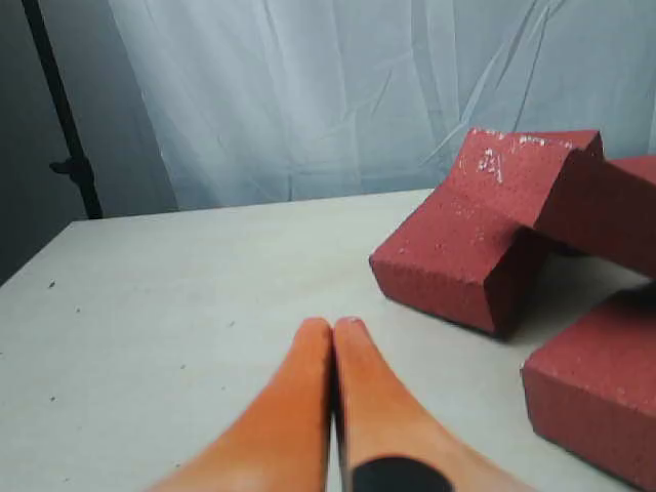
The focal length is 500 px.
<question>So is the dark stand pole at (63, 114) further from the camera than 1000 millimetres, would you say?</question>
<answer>Nope.</answer>
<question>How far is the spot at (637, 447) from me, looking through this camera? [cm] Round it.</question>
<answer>The spot at (637, 447) sits about 27 centimetres away.</answer>
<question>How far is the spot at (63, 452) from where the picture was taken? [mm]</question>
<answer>That's 359 millimetres.</answer>
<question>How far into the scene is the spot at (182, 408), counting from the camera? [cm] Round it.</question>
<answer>About 38 centimetres.</answer>
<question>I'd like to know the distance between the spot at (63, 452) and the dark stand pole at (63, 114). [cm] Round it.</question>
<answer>Looks like 51 centimetres.</answer>
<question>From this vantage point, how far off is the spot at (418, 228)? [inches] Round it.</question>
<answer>Roughly 18 inches.</answer>
